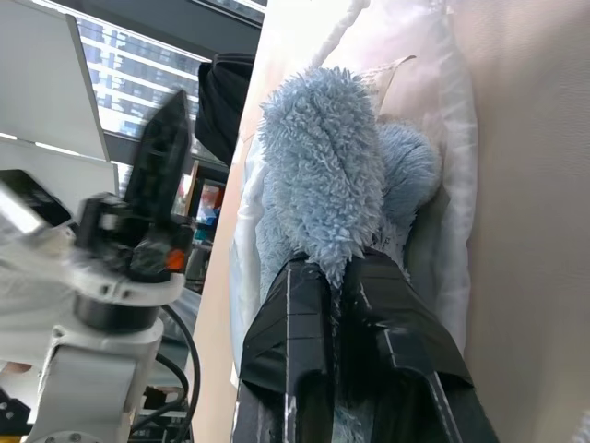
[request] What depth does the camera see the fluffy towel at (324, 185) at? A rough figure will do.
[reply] That's 0.08 metres.
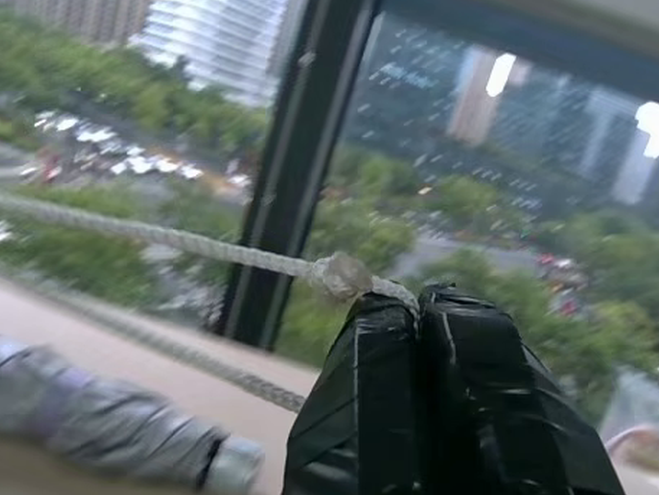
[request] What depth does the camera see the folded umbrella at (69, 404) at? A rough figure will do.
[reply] That's 0.34 metres.
